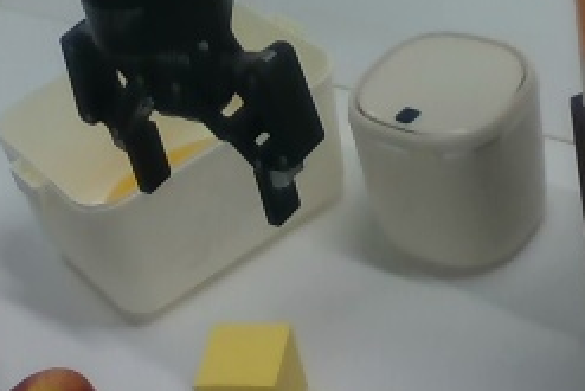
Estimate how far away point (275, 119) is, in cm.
70.2
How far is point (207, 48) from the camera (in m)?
0.709
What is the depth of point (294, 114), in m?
0.709
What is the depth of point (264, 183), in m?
0.737
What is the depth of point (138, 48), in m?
0.699
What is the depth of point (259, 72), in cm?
69.3
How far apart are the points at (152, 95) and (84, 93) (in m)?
0.053
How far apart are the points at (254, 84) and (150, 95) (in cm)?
8.1
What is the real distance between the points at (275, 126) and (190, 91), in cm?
4.9
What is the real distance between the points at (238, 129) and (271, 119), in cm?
2.7
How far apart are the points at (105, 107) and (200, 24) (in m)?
0.120
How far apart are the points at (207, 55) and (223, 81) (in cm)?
1.6
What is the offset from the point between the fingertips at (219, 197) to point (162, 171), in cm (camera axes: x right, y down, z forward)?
-3.2, -1.2, 2.7
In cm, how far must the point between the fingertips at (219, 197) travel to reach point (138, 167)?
4.9
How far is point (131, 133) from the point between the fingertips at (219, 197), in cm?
6.0
